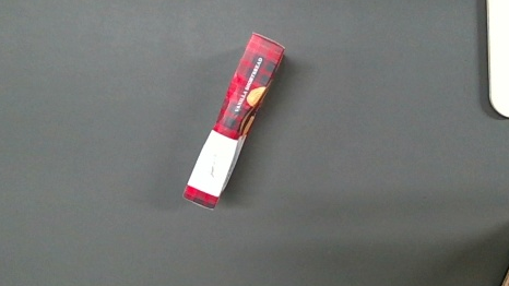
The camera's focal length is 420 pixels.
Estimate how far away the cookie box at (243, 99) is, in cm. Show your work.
Physical span ≈ 21.2 cm
Edge pixels: (197, 204), (270, 39)
Span in the image = sqrt((270 - 197)^2 + (204 - 39)^2) = 180 px
Distance = focal length * physical span / span in the image = 420 * 21.2 / 180 = 49.5 cm
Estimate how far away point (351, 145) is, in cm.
59.4
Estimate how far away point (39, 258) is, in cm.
63.0
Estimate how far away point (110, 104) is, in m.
0.59
